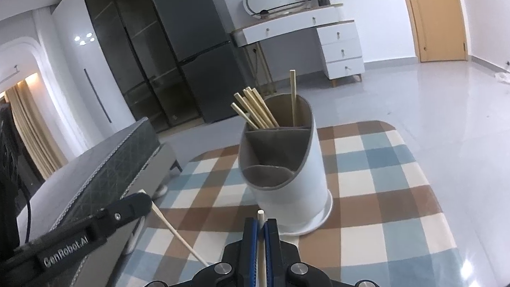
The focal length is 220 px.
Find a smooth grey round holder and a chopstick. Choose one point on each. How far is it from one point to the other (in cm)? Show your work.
Smooth grey round holder: pixel (270, 154), depth ≈ 30.4 cm
Chopstick: pixel (250, 122), depth ≈ 31.1 cm
Gap across the image ≈ 5.4 cm
Depth gap = 31.1 − 30.4 = 0.7 cm
Total distance = √(gap across the image² + depth gap²) = √(5.4² + 0.7²) = 5.4 cm
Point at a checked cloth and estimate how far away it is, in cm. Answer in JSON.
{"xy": [386, 231], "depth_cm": 26.3}
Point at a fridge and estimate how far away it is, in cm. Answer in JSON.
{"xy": [195, 17], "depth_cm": 136.8}
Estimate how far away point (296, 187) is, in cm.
25.5
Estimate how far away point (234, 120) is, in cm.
183.4
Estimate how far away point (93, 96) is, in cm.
192.9
